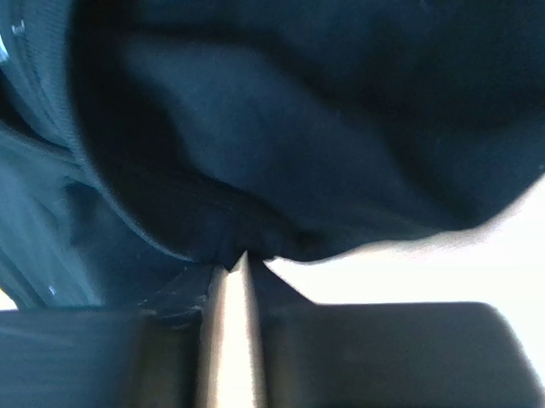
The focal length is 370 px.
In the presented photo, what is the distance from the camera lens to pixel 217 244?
0.136 m

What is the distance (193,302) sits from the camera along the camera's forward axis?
0.266ft

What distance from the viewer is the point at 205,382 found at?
6.1cm

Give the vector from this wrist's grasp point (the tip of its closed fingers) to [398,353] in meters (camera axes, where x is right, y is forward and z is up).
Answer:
(0.026, -0.116, 0.004)

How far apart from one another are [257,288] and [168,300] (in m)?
0.022

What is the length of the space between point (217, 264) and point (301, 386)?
0.083m

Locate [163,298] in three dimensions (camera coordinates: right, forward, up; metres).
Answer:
(-0.026, 0.084, -0.022)

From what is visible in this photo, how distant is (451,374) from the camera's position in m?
0.032

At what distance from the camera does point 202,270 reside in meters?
0.105

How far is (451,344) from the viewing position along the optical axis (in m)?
0.034

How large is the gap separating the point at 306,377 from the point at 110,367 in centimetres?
1.7

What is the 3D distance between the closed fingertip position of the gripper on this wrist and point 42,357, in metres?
0.119

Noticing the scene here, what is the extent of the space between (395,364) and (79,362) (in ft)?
0.089

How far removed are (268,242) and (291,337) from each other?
107 millimetres

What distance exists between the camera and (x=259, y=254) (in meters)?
0.134

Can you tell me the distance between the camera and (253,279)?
0.098 m

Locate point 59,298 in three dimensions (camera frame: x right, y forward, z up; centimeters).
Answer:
(-20.7, 33.5, -9.2)

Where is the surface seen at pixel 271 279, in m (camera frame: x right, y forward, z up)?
(-0.001, 0.099, -0.020)

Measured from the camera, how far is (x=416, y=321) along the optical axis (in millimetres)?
35
